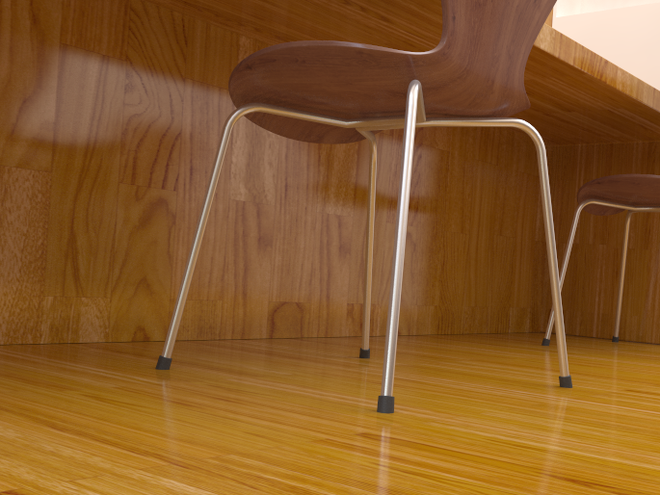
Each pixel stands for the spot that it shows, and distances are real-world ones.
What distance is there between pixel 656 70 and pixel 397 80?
2430 mm

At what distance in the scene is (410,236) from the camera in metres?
2.00

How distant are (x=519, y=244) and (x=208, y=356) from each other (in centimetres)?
133

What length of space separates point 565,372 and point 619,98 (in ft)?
2.97

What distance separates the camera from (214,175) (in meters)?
1.11

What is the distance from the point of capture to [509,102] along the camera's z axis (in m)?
1.11

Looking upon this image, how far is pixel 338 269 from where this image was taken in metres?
1.81

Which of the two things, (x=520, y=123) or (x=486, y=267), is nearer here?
(x=520, y=123)

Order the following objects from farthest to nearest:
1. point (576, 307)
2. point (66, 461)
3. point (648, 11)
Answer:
point (648, 11) → point (576, 307) → point (66, 461)

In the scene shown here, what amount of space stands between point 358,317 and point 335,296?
9 cm

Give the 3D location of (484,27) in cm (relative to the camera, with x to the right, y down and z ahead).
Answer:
(18, -26, 102)

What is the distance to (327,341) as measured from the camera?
169 cm

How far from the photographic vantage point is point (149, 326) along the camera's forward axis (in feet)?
4.76

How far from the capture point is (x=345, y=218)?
5.96 ft

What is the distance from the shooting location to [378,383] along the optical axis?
3.53 ft

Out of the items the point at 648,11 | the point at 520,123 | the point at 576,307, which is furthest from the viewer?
the point at 648,11

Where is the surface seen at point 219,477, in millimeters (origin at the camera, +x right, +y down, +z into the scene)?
(-71, 148, 552)

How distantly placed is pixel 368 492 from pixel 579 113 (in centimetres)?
167

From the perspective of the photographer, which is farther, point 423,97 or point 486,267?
point 486,267

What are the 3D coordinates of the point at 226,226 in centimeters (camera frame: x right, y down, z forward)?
(-19, -4, 157)

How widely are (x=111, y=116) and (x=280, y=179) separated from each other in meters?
0.39

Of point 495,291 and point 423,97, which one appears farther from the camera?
point 495,291

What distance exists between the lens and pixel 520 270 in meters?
2.39
